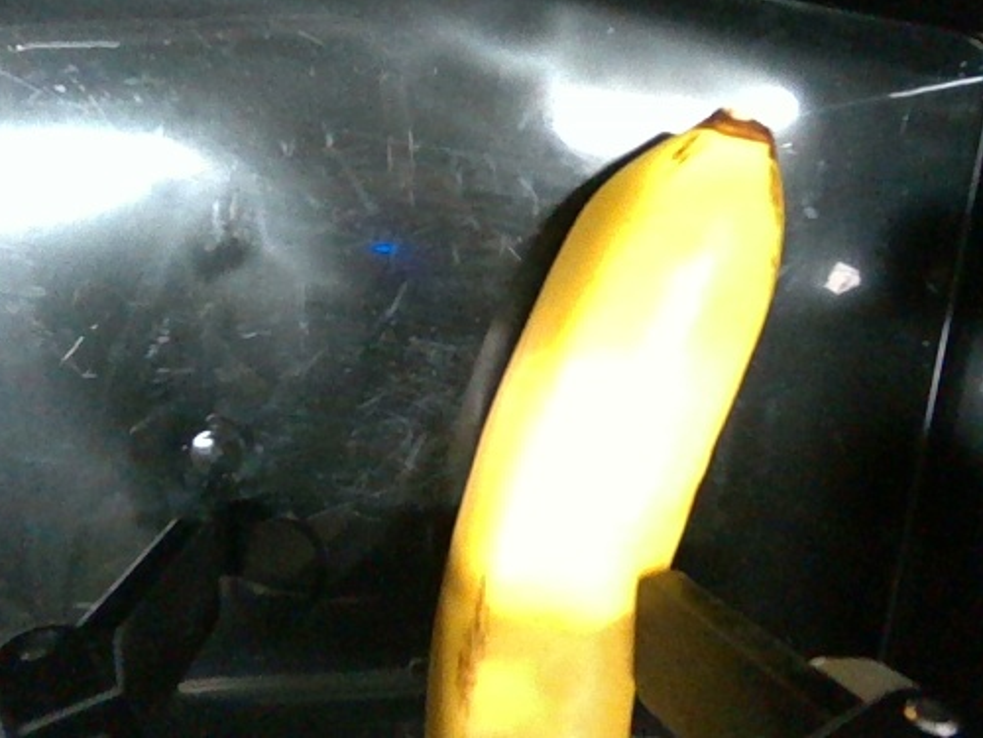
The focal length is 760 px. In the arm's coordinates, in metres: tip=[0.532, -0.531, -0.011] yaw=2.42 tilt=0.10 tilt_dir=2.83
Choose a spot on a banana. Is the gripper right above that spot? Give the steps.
Banana: pixel (624, 374)
Spot straight below the gripper: (440, 562)
Gap right in the image ≈ 0.029 m
Gap up in the image ≈ 0.048 m
Image right, in the arm's axes = (cos(yaw), sin(yaw)) = (cos(2.42), sin(2.42)) = (-0.751, 0.661)
Image up, in the arm's axes = (-sin(yaw), cos(yaw)) = (-0.661, -0.751)
Move = gap right × image right + gap up × image up = 0.029 × (-0.751, 0.661) + 0.048 × (-0.661, -0.751) = (-0.054, -0.017) m
Target = tip + move = (0.532, -0.531) + (-0.054, -0.017) = (0.478, -0.548) m
Length of the move = √((-0.054)² + (-0.017)²) = 0.057 m
Lined up (within 0.02 m)? 0.057 ≥ 0.02, so no
